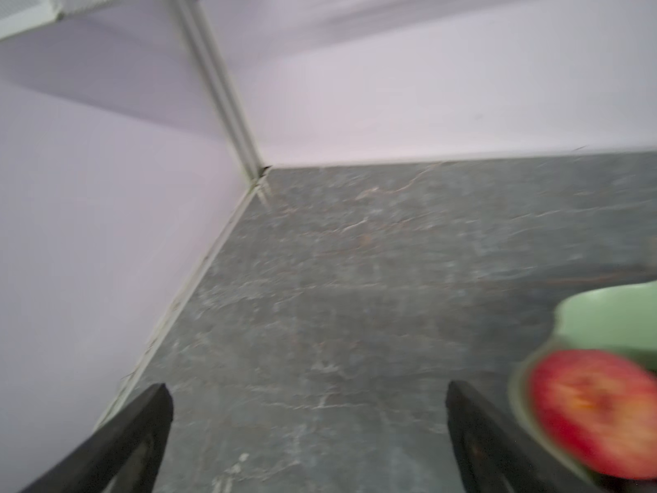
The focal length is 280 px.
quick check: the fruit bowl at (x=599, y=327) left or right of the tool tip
Right
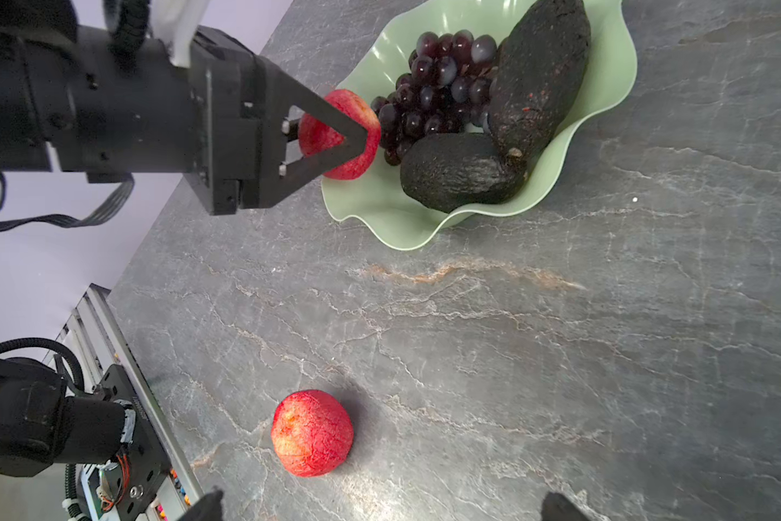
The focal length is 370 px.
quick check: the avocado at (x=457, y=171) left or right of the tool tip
Right
